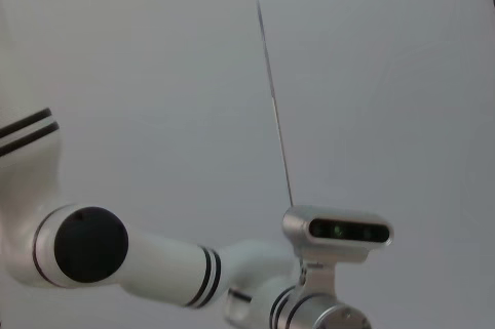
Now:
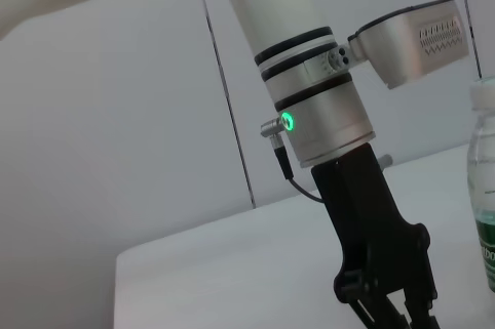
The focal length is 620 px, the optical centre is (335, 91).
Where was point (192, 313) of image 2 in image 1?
out of view
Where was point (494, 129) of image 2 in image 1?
out of view
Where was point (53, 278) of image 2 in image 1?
out of view
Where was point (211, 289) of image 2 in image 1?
out of view
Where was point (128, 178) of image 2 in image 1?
out of view
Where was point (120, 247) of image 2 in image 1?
out of view
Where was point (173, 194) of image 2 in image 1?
out of view
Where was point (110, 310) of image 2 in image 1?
out of view
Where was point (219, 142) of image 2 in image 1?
out of view
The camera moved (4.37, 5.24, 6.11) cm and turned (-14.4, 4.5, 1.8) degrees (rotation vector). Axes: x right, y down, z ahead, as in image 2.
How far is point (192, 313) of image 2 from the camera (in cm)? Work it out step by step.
In image 1: out of view, so can't triangulate
Depth by eye ≈ 59.0 cm
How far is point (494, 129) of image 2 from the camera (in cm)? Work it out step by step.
In image 1: out of view, so can't triangulate
Depth by eye ≈ 42.7 cm
